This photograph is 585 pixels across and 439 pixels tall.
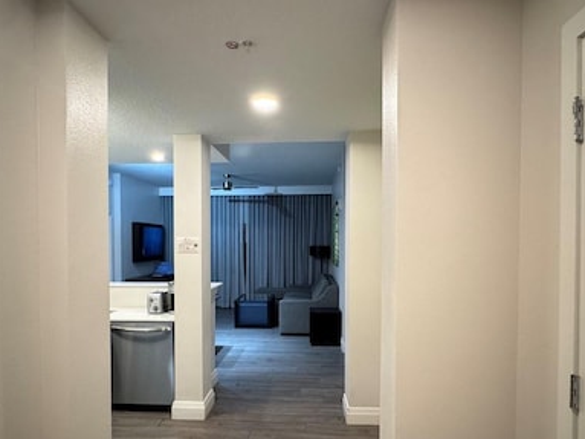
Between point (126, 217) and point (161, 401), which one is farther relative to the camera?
point (126, 217)

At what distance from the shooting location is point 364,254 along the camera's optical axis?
344 cm

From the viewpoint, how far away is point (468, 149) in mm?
1460

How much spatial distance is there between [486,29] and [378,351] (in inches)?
99.1

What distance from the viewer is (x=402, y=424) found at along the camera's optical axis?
1.40 metres

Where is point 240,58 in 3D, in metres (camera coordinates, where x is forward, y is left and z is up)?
(2.08, 0.26, 0.78)

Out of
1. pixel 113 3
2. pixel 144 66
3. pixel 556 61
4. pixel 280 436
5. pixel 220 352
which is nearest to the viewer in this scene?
pixel 556 61

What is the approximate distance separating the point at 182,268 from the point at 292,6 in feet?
7.67

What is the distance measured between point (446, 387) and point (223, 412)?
2.54m

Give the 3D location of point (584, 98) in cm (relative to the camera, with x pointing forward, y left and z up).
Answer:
(115, -78, 32)

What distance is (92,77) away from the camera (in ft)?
5.65

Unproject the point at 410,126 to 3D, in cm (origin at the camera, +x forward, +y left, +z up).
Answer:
(147, -41, 32)

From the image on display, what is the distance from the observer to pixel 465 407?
1.40 meters

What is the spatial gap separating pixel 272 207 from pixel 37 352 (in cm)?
774

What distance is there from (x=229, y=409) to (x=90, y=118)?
9.06 feet

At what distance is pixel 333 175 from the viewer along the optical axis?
283 inches

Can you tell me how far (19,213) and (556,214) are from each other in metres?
1.77

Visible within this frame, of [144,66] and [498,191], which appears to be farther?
[144,66]

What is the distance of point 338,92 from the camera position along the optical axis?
2.54 meters

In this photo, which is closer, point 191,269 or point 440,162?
point 440,162

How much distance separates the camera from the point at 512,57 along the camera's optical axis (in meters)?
1.48

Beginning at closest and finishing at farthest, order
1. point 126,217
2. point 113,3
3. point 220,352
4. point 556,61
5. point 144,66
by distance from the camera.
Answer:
point 556,61 < point 113,3 < point 144,66 < point 220,352 < point 126,217

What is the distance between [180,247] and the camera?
340 cm
